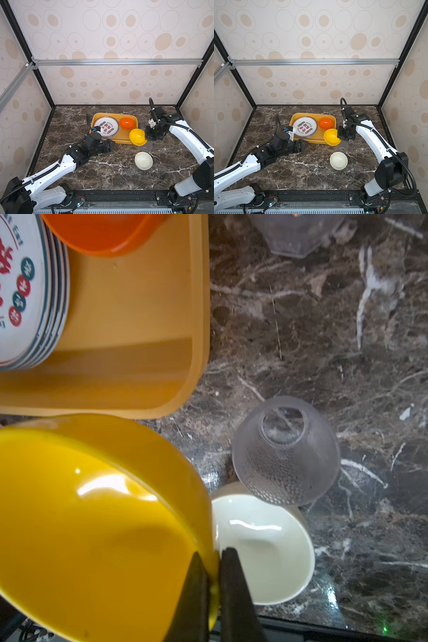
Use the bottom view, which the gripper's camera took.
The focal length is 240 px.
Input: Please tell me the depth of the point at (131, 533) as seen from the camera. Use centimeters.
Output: It's 14.2cm away.
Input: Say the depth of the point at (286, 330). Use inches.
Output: The point at (286, 330) sits about 8.4in away.
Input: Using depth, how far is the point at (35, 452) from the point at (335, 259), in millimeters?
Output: They're about 238mm apart.
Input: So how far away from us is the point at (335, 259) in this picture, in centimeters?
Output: Maybe 19.0cm.
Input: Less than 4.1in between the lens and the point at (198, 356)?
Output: No
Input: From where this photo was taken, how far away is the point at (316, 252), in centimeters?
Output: About 19.2cm.
